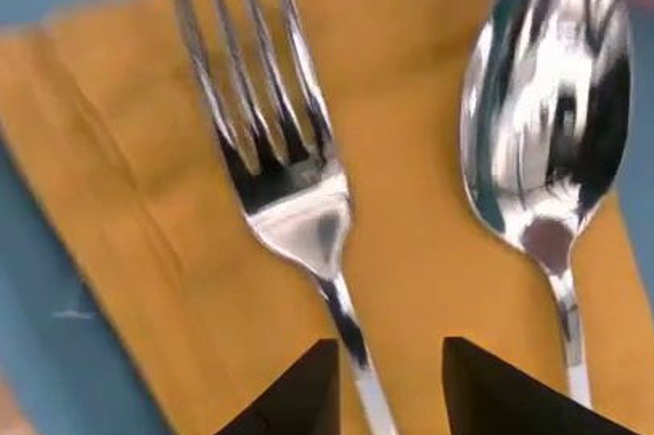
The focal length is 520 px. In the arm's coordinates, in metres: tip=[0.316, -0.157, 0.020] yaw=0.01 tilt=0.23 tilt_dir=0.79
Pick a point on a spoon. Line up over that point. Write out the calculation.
Spoon: at (551, 114)
Where the gripper would land: (367, 327)
Gap right in the image ≈ 0.041 m
Gap up in the image ≈ 0.051 m
Image right, in the arm's axes = (cos(yaw), sin(yaw)) = (cos(0.01), sin(0.01)) = (1.000, 0.010)
Image up, in the arm's axes = (-sin(yaw), cos(yaw)) = (-0.010, 1.000)
Move = gap right * image right + gap up * image up = 0.041 * (1.000, 0.010) + 0.051 * (-0.010, 1.000) = (0.040, 0.051) m
Goal = tip + move = (0.316, -0.157) + (0.040, 0.051) = (0.356, -0.106) m
Length of the move = sqrt(0.040^2 + 0.051^2) = 0.065 m
Lined up before the move (within 0.02 m)? 0.065 >= 0.02, so no
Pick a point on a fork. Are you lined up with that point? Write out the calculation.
Fork: at (294, 211)
Where the gripper would land: (367, 327)
Gap right in the image ≈ -0.018 m
Gap up in the image ≈ 0.029 m
Image right, in the arm's axes = (cos(yaw), sin(yaw)) = (cos(0.01), sin(0.01)) = (1.000, 0.010)
Image up, in the arm's axes = (-sin(yaw), cos(yaw)) = (-0.010, 1.000)
Move = gap right * image right + gap up * image up = -0.018 * (1.000, 0.010) + 0.029 * (-0.010, 1.000) = (-0.018, 0.029) m
Goal = tip + move = (0.316, -0.157) + (-0.018, 0.029) = (0.298, -0.128) m
Length of the move = sqrt((-0.018)^2 + 0.029^2) = 0.034 m
Lined up (within 0.02 m)? 0.034 >= 0.02, so no
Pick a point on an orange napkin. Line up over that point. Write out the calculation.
Orange napkin: at (142, 211)
Where the gripper would land: (367, 327)
Gap right in the image ≈ -0.053 m
Gap up in the image ≈ 0.030 m
Image right, in the arm's axes = (cos(yaw), sin(yaw)) = (cos(0.01), sin(0.01)) = (1.000, 0.010)
Image up, in the arm's axes = (-sin(yaw), cos(yaw)) = (-0.010, 1.000)
Move = gap right * image right + gap up * image up = -0.053 * (1.000, 0.010) + 0.030 * (-0.010, 1.000) = (-0.053, 0.029) m
Goal = tip + move = (0.316, -0.157) + (-0.053, 0.029) = (0.263, -0.128) m
Length of the move = sqrt((-0.053)^2 + 0.029^2) = 0.060 m
Lined up before the move (within 0.02 m)? 0.060 >= 0.02, so no
